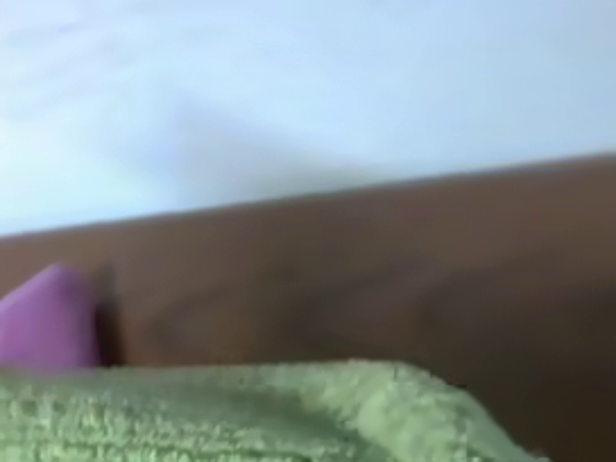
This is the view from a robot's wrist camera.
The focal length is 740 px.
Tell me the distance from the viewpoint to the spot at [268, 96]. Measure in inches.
Approximately 20.3 in.
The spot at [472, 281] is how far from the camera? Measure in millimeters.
It's about 425 mm away.
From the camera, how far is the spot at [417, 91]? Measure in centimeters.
Depth: 46.8 cm.
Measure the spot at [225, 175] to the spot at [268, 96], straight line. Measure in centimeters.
Approximately 9.6 cm.
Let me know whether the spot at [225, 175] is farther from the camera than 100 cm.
Nope
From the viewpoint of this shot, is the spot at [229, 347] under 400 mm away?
Nope
